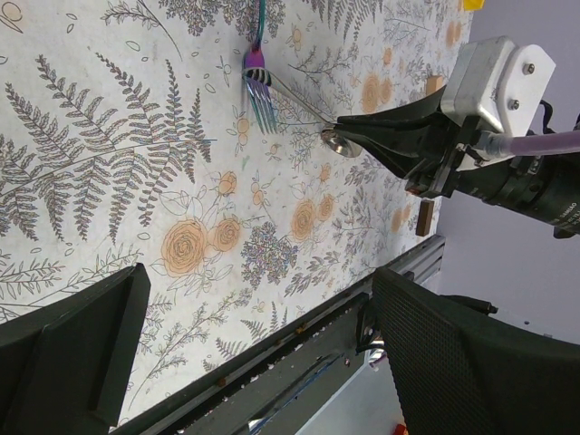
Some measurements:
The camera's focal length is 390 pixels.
Input: What's the range from the camera to the spot at (325, 81) (cm)? Return JSON.
Output: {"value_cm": 36.6}
Input: Is the spot at (455, 277) more distant from the camera than 200 centimeters? Return JSON.
Output: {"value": false}
Input: Tell me the distance between the spot at (455, 277) and the spot at (335, 324). (Unit: cm) Return JSON.
Output: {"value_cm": 49.5}
